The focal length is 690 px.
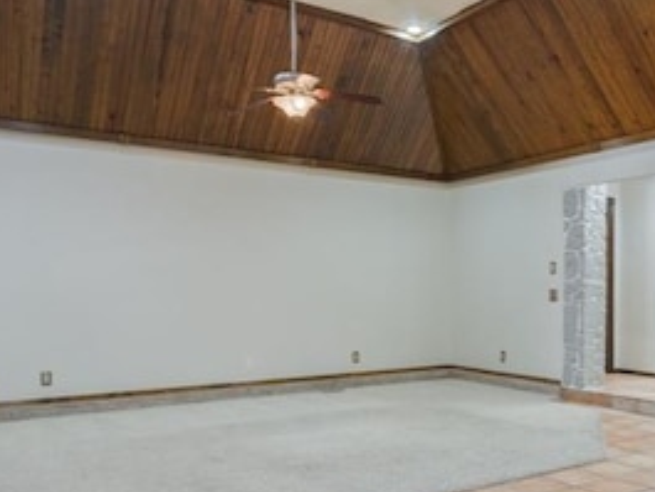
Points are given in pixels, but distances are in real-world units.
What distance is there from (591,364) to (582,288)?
820 millimetres

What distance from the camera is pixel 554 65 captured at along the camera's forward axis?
20.5 feet

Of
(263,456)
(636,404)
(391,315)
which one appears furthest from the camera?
(391,315)

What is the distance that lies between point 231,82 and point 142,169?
1.25 metres

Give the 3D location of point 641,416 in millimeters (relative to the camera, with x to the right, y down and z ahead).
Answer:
(2924, 1597, 5928)

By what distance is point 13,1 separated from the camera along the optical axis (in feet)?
20.0

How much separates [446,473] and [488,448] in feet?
2.37

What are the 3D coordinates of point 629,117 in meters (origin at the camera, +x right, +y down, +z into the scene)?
(2.86, -1.23, 6.18)

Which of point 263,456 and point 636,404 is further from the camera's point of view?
point 636,404

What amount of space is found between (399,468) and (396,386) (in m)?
3.75

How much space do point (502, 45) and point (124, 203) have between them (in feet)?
13.0

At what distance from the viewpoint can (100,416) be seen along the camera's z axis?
685cm

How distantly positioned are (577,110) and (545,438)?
131 inches

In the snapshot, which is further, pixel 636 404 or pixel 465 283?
pixel 465 283

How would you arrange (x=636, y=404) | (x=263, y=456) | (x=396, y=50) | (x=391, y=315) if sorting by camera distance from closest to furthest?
(x=263, y=456)
(x=636, y=404)
(x=396, y=50)
(x=391, y=315)

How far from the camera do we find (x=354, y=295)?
835cm

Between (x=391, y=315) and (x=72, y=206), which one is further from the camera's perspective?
(x=391, y=315)

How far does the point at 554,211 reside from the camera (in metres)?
7.39

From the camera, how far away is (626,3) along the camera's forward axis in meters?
5.17

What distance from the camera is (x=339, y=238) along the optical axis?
8.34 meters

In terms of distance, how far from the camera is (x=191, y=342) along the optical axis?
753cm

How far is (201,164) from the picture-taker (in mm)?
7694

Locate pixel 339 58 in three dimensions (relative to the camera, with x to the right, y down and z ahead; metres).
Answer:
(0.19, -1.84, 7.11)
